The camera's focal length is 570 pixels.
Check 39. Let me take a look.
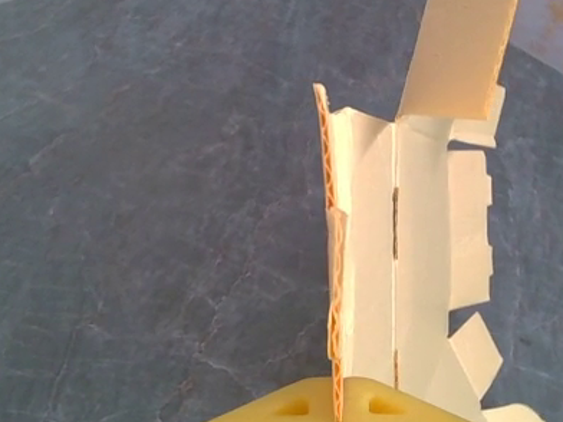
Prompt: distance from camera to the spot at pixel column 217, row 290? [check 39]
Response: It's 33.9 cm away.

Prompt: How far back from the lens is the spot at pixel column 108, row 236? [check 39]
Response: Roughly 34.9 cm.

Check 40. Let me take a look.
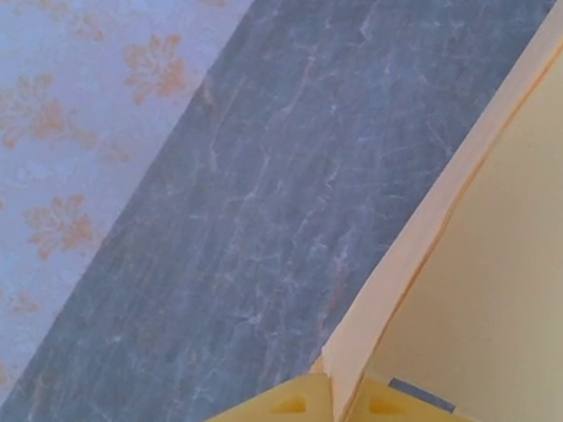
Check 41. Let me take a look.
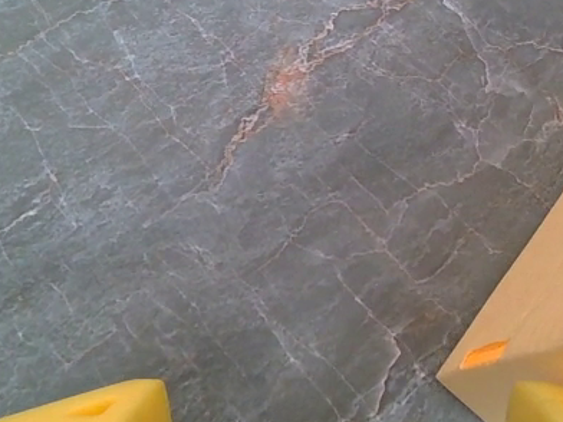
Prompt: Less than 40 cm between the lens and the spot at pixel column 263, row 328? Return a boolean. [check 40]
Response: True

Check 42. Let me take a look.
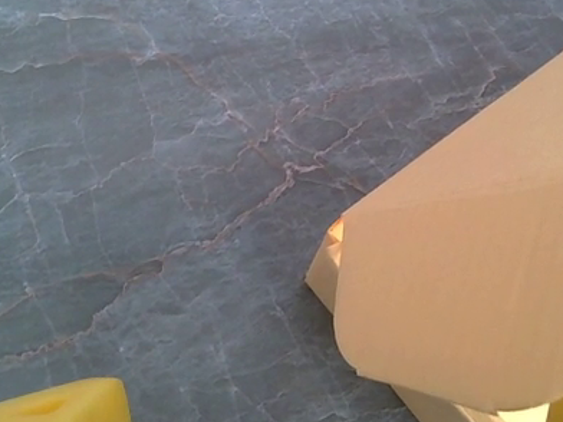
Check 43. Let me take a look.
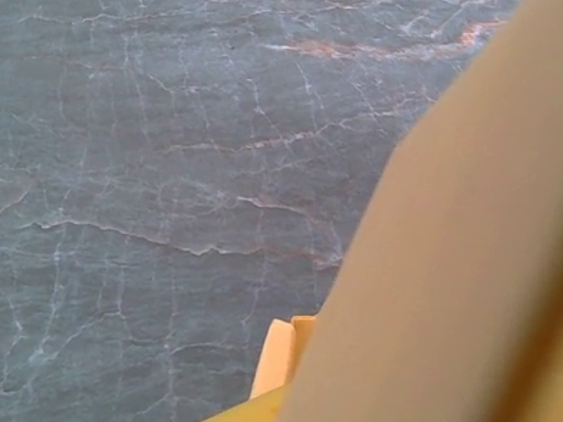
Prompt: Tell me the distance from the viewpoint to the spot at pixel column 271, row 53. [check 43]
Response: About 24.1 cm.

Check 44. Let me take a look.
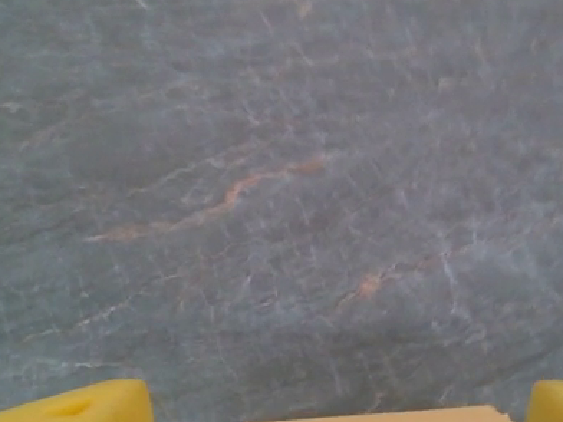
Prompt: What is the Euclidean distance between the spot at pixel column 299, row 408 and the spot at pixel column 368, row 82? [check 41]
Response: About 8.9 cm apart.

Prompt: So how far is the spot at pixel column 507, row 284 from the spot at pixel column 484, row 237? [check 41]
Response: ~1.7 cm

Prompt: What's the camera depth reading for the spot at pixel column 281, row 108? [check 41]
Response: Depth: 15.3 cm.

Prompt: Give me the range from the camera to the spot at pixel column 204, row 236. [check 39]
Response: Roughly 36.3 cm.

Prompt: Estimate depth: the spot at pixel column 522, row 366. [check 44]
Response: Close to 37.2 cm.

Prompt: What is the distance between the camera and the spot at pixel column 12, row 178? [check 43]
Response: Estimated at 19.8 cm.

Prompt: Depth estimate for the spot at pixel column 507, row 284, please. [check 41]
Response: It's 13.8 cm away.

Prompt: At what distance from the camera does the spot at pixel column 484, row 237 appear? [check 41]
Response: Roughly 15.0 cm.

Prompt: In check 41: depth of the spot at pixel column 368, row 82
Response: I'd say 15.9 cm.

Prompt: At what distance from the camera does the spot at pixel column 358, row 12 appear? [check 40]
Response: About 33.5 cm from the camera.

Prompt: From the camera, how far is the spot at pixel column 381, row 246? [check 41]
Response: Approximately 14.5 cm.

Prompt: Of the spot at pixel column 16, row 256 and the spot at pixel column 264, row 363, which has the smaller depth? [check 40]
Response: The spot at pixel column 264, row 363, it seems.

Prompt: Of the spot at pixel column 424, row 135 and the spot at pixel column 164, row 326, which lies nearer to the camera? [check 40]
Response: The spot at pixel column 424, row 135, I think.

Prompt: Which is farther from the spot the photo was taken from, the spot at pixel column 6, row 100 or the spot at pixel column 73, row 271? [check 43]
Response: The farther one is the spot at pixel column 6, row 100.

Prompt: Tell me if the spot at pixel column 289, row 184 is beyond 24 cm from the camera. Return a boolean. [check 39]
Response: True

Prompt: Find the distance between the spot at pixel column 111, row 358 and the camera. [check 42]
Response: About 16.5 cm.

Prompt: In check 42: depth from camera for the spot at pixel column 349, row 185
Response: About 20.1 cm from the camera.

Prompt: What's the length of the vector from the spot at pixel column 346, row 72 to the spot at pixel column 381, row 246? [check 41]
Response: About 5.1 cm apart.

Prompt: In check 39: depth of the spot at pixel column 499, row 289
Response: About 38.2 cm.

